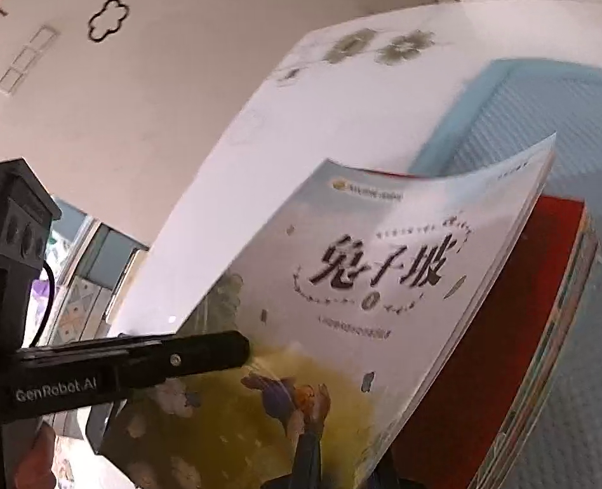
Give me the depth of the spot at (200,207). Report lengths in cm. about 56.0 centimeters
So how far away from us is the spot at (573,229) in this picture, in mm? about 142 millimeters
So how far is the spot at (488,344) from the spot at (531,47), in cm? about 35.2 centimeters
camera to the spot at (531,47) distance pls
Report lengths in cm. about 32.2 centimeters
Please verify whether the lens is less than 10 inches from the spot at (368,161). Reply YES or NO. NO
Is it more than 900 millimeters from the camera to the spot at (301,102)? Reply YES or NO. NO
